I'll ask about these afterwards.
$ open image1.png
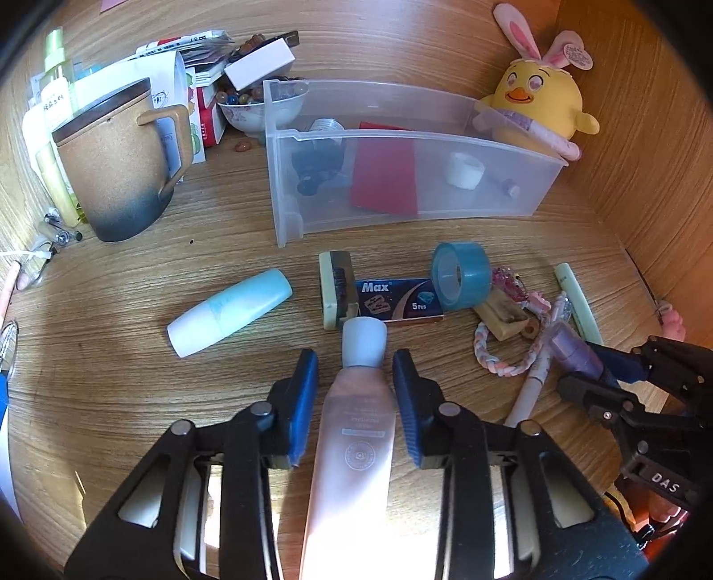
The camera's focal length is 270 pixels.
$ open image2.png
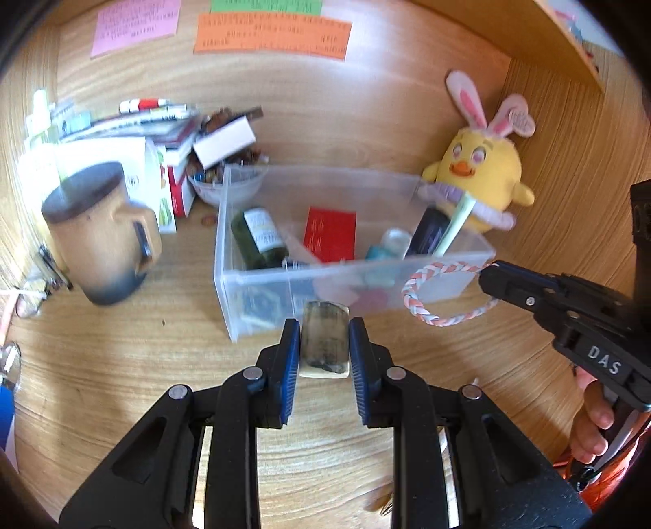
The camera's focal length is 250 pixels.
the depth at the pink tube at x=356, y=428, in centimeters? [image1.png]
9.7
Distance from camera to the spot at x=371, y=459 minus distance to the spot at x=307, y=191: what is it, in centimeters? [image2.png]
-15.4
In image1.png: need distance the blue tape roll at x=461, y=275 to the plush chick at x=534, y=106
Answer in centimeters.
32.1
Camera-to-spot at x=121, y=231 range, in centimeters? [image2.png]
15.5
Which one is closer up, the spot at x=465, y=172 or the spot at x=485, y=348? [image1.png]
spot at x=485, y=348
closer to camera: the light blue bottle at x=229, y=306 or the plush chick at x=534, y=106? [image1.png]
light blue bottle
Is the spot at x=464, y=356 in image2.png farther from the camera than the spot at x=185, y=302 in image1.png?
Yes.
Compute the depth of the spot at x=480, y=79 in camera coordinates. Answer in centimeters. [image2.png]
29.6
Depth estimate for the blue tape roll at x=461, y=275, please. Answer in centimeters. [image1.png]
13.2
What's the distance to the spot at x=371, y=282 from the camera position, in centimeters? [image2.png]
18.6
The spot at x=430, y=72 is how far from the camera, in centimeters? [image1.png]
30.9
